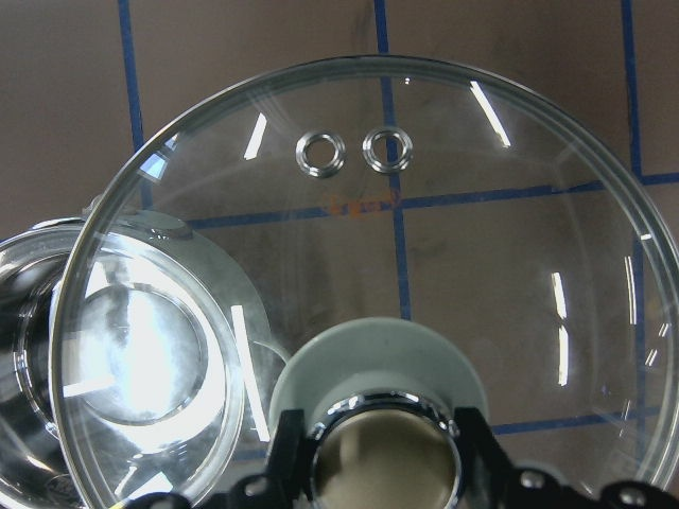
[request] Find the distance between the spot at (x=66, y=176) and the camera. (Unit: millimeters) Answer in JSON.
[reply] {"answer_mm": 472}
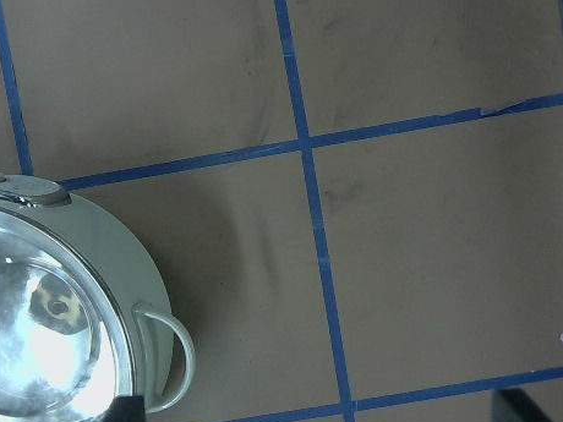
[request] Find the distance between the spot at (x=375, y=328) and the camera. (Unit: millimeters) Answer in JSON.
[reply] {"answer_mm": 500}
